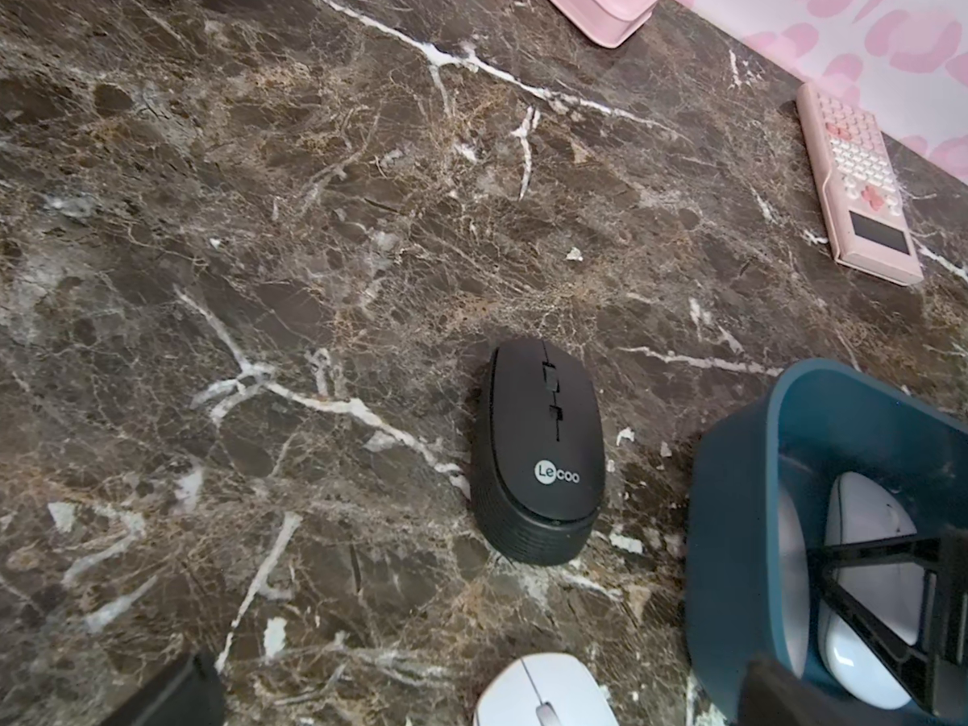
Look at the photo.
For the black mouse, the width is 2.3in.
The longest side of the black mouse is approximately 3.7in.
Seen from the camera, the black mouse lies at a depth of 8.9in.
